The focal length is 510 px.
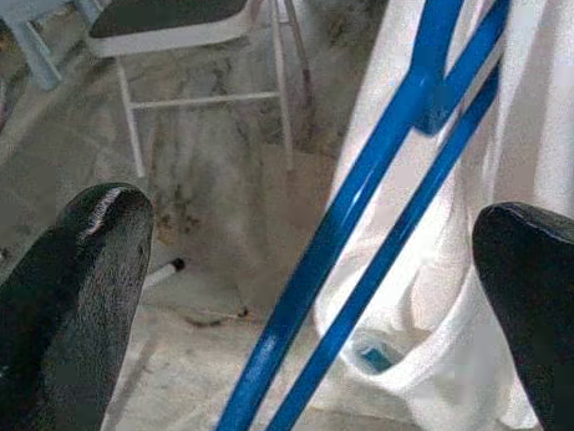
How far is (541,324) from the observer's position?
0.272 ft

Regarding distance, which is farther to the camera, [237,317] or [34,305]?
[237,317]

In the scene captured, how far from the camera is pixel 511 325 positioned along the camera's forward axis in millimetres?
93

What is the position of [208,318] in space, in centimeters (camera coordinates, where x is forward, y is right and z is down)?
(102.5, -15.7, 20.4)

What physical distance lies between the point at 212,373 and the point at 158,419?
120 millimetres

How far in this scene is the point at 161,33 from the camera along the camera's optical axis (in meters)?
0.999

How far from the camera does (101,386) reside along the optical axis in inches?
3.12

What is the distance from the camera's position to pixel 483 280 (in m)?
0.104

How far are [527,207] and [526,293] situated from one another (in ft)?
0.056

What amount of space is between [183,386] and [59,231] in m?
0.937

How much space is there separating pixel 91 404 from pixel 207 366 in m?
0.929

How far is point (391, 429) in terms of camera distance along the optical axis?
32.75 inches

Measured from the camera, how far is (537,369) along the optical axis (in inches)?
3.34

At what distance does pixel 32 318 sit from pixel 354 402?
87.0cm

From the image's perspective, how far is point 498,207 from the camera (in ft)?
0.318

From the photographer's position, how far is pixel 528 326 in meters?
0.087

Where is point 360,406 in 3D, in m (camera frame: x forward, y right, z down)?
(0.861, 0.121, 0.315)

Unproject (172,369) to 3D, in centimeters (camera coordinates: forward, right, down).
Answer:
(97.5, -21.7, 29.0)

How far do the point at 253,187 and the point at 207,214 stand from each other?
5.05 inches
